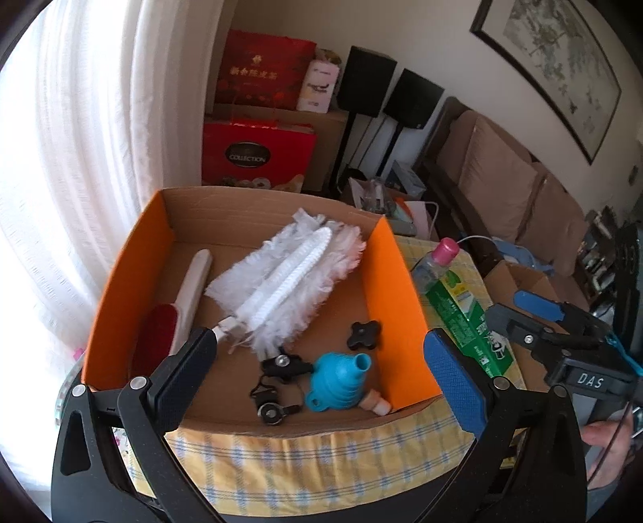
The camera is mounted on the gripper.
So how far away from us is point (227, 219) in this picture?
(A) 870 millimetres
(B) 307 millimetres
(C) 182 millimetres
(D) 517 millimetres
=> B
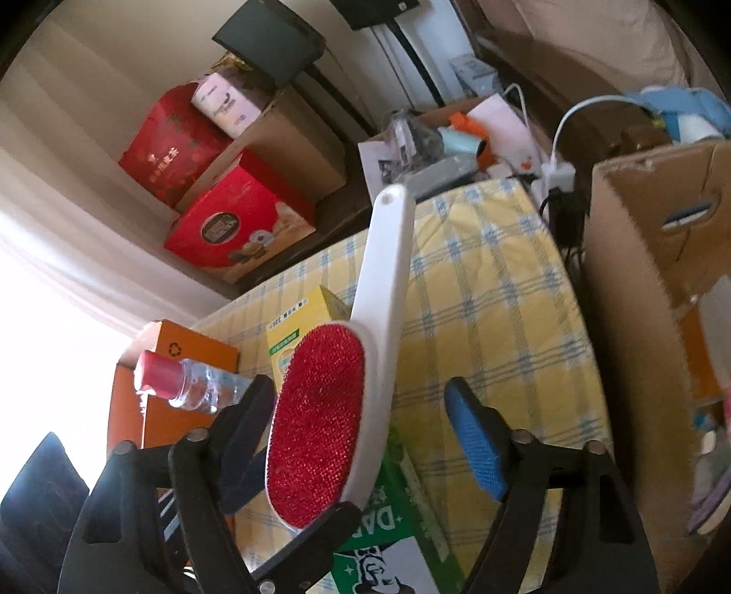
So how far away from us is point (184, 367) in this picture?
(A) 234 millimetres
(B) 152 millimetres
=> B
